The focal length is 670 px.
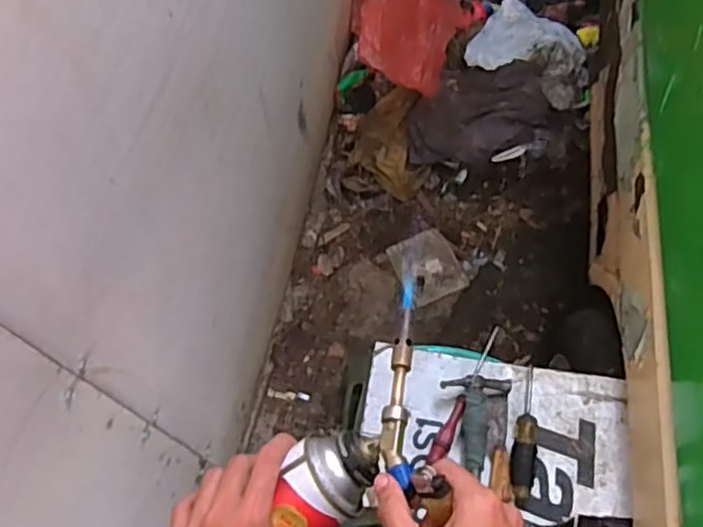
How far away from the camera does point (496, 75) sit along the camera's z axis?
5.064ft

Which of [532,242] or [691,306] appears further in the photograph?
[532,242]

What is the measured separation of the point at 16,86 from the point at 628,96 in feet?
2.72

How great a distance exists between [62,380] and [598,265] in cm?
83.0

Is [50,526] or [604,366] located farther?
[604,366]

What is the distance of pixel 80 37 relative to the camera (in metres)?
0.56

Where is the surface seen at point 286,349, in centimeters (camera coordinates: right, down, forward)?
(-13.9, 18.3, 147.9)

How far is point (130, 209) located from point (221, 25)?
294 millimetres

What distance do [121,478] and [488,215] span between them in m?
1.04

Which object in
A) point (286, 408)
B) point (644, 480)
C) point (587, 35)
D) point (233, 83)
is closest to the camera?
point (644, 480)

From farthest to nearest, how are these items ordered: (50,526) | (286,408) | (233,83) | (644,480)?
(286,408) → (233,83) → (644,480) → (50,526)

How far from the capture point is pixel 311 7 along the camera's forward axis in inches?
48.89

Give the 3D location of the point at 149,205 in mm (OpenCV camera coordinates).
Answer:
(-218, -64, 744)

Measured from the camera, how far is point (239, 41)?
91.2 centimetres

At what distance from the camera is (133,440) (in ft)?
2.66

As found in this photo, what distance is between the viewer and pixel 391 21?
4.665 feet

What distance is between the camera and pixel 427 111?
1.57 metres

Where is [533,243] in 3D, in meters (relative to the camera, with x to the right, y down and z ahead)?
(0.430, -0.047, 1.568)

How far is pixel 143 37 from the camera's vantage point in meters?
0.66

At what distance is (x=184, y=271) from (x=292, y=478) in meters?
0.45

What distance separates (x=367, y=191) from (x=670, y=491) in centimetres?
100.5

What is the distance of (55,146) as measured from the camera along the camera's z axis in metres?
0.56

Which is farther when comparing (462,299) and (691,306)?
(462,299)
